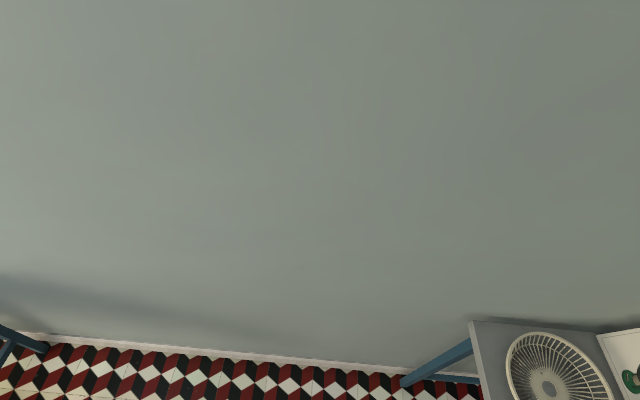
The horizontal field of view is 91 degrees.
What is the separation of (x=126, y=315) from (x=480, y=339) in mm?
1089

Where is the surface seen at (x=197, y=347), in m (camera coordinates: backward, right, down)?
(-1.342, -0.519, 0.625)

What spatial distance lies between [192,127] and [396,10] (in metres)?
0.28

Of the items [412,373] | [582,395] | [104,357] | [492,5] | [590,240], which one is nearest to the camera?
[492,5]

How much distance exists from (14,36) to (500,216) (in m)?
0.67

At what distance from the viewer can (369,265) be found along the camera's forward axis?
0.67 metres

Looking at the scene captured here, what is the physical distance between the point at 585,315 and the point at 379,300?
1.715 ft

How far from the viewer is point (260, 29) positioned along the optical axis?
1.011 feet

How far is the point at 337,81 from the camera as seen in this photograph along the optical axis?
13.61 inches

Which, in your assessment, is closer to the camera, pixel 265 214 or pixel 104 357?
pixel 265 214

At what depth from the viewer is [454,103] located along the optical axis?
357 millimetres

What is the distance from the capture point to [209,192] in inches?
20.22

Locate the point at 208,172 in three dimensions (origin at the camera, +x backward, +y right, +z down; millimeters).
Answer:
(-476, -167, -41)

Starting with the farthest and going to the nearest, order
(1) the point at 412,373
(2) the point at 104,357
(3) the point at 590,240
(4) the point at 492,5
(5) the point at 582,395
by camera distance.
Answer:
(2) the point at 104,357 > (1) the point at 412,373 > (5) the point at 582,395 > (3) the point at 590,240 > (4) the point at 492,5

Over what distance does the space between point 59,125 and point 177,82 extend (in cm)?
19.9

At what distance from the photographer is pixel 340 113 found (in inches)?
14.87

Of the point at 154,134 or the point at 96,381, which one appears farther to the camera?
the point at 96,381

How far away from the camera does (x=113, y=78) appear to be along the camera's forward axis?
361 mm

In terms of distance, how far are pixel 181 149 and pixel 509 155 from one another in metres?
0.44

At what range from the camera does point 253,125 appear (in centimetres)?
40.1

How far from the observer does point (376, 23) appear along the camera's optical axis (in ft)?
0.97

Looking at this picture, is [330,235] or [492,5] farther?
[330,235]

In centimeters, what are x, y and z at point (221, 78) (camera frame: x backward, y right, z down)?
(-35.2, -10.9, -13.5)
